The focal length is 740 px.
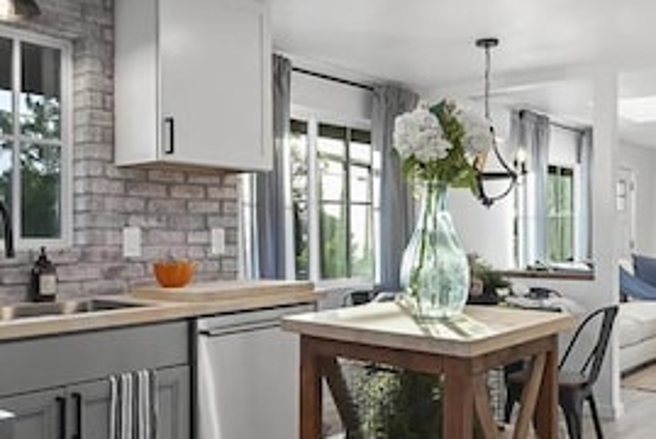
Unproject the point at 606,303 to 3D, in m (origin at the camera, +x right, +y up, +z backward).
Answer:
(1.88, -0.57, -4.85)

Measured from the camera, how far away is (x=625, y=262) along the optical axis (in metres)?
8.45

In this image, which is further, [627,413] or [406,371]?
[627,413]

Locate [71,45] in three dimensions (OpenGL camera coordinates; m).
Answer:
(-1.06, 0.72, -3.19)

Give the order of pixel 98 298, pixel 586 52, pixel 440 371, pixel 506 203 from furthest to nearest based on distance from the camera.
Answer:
pixel 506 203, pixel 586 52, pixel 98 298, pixel 440 371

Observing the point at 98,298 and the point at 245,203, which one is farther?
the point at 245,203

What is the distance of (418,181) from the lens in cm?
216

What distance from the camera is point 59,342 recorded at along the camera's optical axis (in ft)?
7.60

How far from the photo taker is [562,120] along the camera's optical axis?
7842mm

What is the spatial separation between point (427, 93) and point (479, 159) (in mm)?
3672

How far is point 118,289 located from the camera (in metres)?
3.17

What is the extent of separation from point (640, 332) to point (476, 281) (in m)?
2.40

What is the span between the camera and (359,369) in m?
2.18

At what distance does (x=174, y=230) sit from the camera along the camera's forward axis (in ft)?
11.3

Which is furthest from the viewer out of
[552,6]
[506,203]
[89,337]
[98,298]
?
[506,203]

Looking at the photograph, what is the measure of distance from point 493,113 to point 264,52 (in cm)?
355

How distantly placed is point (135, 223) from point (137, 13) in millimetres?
881

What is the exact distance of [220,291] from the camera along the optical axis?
297cm

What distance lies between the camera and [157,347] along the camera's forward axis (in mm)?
2595

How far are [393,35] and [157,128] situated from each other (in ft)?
5.85

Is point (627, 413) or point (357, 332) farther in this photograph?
point (627, 413)

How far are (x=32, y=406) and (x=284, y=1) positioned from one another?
2.24m

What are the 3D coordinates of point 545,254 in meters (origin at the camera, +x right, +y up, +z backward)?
(2.25, -0.37, -7.47)
